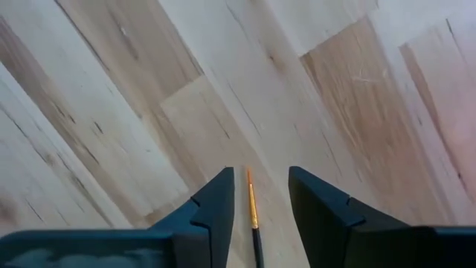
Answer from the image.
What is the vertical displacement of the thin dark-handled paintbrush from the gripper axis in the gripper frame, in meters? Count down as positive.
0.054

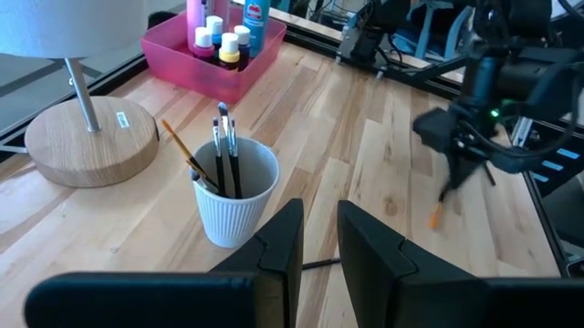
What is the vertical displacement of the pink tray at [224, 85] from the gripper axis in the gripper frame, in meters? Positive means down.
-0.015

